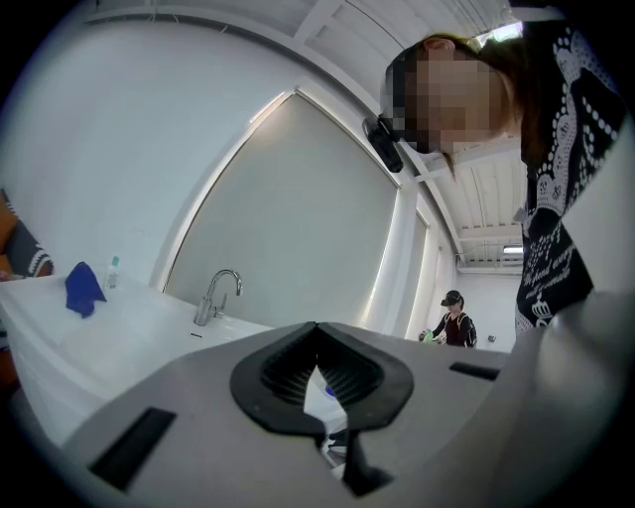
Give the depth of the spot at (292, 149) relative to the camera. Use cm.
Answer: Maybe 95.8 cm.
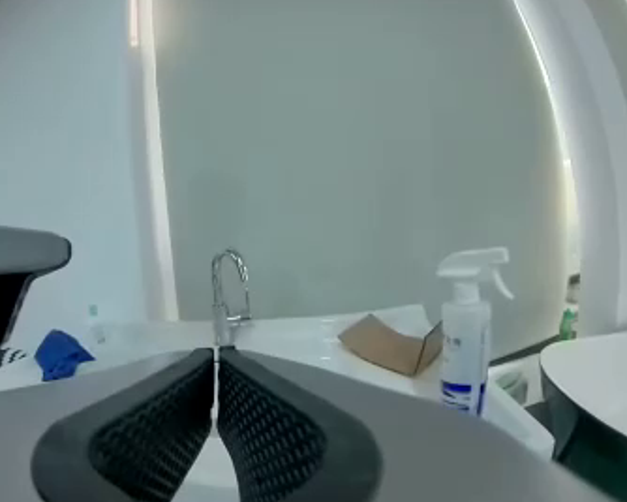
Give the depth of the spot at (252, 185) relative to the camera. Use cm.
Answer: Maybe 91.4 cm.
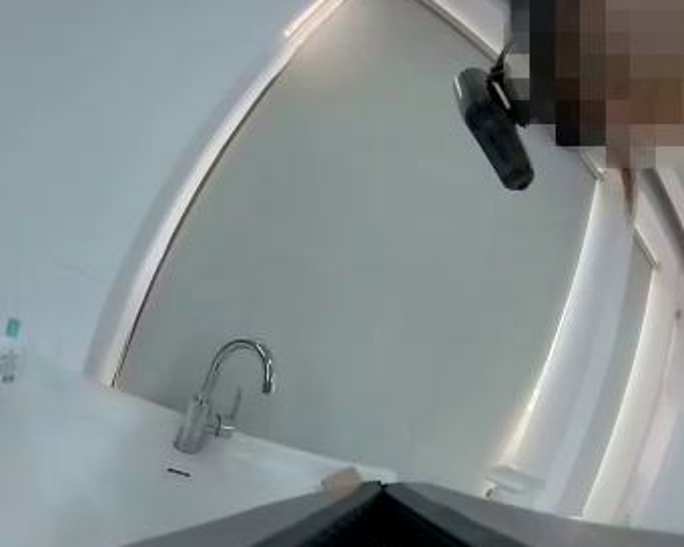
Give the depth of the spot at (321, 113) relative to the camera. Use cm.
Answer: Maybe 94.4 cm.
